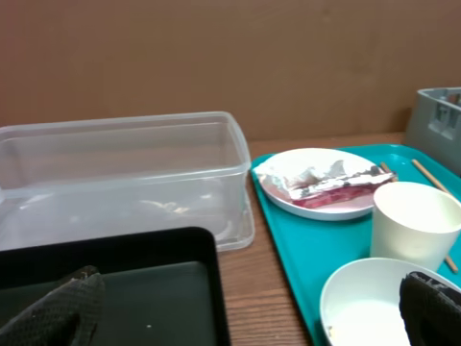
Say whether the arm needs to shift left or right to align with the black tray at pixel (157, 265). left
How far does the camera sit from the black tray in centimeters? Number only. 32.9
